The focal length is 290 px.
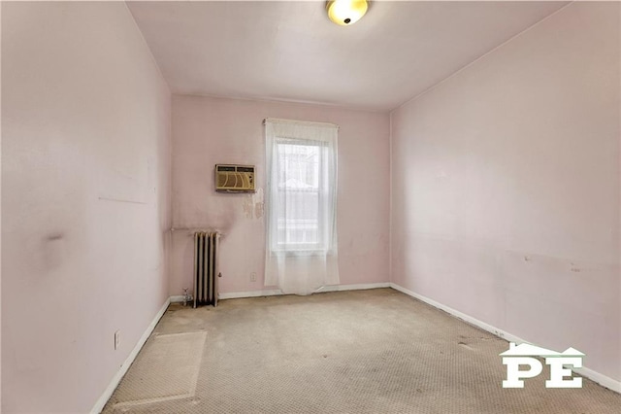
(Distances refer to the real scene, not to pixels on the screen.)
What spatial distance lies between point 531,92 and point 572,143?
54 centimetres

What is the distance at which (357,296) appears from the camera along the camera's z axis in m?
3.84

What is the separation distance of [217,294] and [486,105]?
3.50m

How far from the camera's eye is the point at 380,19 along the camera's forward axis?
222 cm

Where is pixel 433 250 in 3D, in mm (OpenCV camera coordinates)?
(1450, 510, 3473)

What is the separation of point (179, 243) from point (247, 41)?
95.2 inches

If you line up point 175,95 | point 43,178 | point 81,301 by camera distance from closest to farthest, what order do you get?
point 43,178 < point 81,301 < point 175,95

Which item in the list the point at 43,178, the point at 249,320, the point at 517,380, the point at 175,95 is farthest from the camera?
the point at 175,95

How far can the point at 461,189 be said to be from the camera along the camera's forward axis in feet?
10.0

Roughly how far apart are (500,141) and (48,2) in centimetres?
308

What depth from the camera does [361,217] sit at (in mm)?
4227

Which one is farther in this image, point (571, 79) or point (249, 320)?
point (249, 320)

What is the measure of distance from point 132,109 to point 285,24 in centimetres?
132

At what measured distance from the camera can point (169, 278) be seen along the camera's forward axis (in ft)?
11.6

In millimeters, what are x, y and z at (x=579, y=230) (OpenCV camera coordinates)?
(1829, 161, 1997)

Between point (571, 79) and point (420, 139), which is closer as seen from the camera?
point (571, 79)

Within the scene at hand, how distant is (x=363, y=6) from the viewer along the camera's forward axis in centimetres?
200

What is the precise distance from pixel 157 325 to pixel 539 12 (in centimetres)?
410

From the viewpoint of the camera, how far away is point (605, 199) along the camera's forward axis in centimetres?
186

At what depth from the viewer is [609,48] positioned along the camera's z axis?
6.05 ft

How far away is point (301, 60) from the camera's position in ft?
9.30

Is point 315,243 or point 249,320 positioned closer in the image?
point 249,320

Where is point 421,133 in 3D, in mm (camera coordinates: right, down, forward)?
(1388, -915, 3672)
